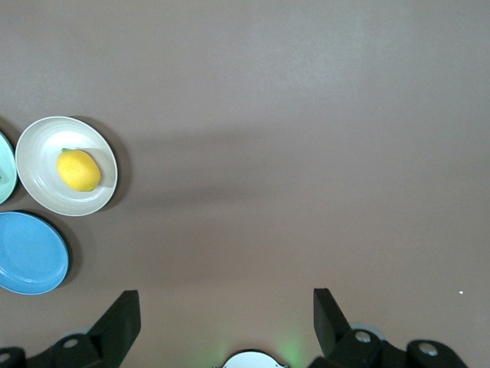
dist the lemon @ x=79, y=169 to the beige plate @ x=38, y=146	11.4 cm
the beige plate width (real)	19.7 cm
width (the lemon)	8.5 cm
